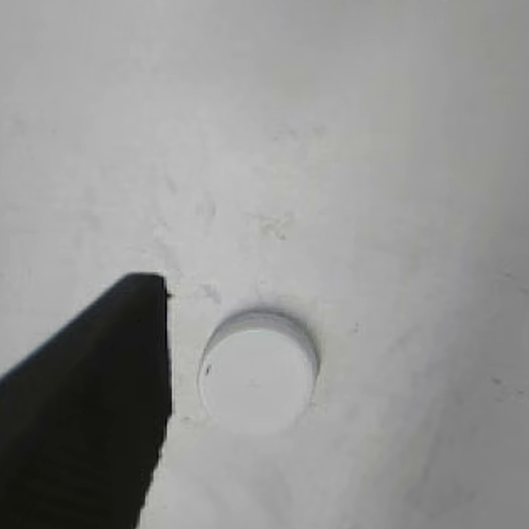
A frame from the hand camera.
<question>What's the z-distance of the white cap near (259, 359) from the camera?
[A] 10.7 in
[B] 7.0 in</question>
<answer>A</answer>
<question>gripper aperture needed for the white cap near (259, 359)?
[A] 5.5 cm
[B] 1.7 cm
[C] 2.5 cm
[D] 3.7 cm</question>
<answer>D</answer>
